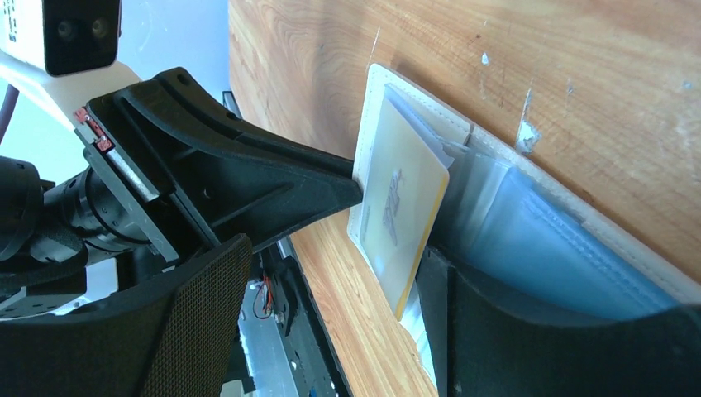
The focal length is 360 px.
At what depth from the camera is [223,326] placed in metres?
0.11

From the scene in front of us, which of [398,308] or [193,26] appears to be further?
[193,26]

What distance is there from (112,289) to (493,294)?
366 mm

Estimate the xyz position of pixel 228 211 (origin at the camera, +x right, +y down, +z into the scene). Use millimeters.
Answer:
(-62, 8, 185)

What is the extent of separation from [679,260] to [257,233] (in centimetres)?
16.7

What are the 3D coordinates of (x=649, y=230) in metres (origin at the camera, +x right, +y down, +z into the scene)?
(0.067, 0.007, 0.078)

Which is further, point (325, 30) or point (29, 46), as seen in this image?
point (325, 30)

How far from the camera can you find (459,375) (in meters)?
0.09

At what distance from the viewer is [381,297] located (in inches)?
7.67

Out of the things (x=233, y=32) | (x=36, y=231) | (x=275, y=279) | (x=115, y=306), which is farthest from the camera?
(x=233, y=32)

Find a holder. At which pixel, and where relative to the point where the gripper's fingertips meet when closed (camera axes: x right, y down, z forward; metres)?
(529, 245), offset (0.058, -0.006, -0.048)

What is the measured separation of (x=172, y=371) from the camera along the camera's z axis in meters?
0.08

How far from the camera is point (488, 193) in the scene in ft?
0.37

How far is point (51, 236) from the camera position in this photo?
0.676ft

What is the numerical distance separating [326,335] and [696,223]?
29.1 cm

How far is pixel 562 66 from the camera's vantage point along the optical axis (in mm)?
90

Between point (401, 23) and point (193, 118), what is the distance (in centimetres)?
10.9

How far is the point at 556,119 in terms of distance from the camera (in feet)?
0.31
